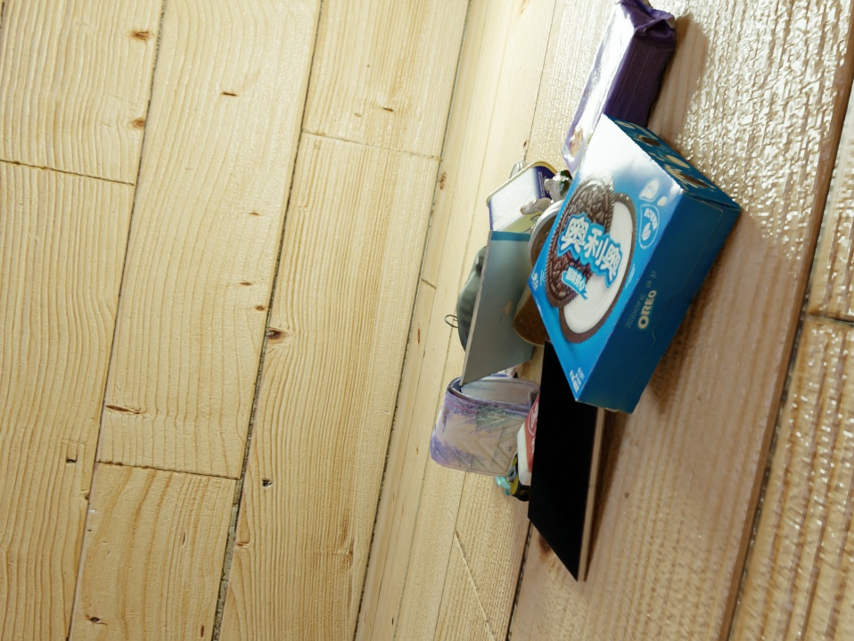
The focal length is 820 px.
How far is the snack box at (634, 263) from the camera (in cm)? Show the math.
Endpoints: (691, 163), (573, 398)
Actual size ≈ 23.6 cm
Size in the image = √((691 − 573)² + (398 − 163)²) = 263 px
Distance = focal length × actual size / size in the image = 820 × 23.6 / 263 = 73.6 cm
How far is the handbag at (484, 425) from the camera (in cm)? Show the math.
Endpoints: (497, 373), (466, 471)
Actual size ≈ 13.8 cm
Size in the image = √((497 − 466)² + (471 − 373)²) = 103 px
Distance = focal length × actual size / size in the image = 820 × 13.8 / 103 = 109.9 cm
